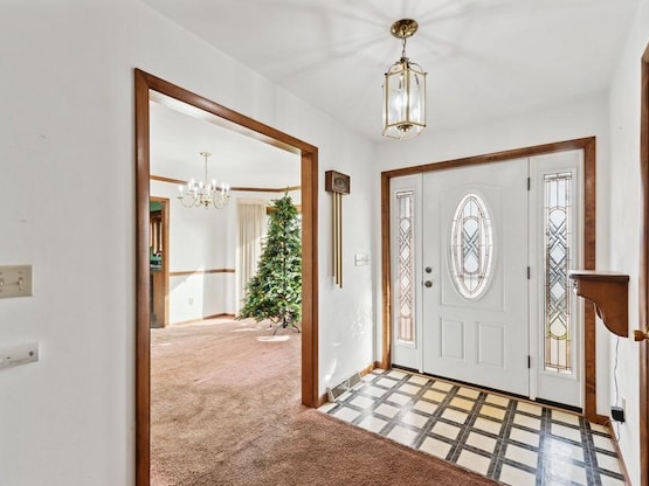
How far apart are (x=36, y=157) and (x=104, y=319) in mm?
688

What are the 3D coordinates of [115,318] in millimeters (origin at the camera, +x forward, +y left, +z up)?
(1537, 919, -332)

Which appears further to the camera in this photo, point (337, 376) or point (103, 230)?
point (337, 376)

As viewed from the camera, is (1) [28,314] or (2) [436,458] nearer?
(1) [28,314]

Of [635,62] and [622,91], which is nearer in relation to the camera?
[635,62]

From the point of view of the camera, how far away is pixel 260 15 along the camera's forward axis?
67.2 inches

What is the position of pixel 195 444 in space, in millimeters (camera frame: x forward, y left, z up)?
(2213, 818, -1287)

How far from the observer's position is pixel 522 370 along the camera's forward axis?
283 centimetres

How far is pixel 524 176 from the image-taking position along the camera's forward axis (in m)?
2.81

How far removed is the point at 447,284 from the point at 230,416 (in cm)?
215

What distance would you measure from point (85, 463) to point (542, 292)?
3083 mm

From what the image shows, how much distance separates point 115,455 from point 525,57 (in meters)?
2.98

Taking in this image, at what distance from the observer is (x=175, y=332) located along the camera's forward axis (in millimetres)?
5108

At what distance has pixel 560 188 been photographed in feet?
8.72

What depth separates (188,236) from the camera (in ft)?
19.2

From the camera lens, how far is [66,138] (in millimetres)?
1393

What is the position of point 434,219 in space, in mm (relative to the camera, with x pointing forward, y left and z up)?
(3263, -1057, 229)

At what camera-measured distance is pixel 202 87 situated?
192cm

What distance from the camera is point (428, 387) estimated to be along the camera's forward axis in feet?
10.1

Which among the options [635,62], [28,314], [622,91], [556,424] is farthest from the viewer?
[556,424]

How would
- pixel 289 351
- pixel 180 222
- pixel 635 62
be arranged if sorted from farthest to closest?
pixel 180 222
pixel 289 351
pixel 635 62

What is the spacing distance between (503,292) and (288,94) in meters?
2.39

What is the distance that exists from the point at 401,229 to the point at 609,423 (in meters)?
2.17
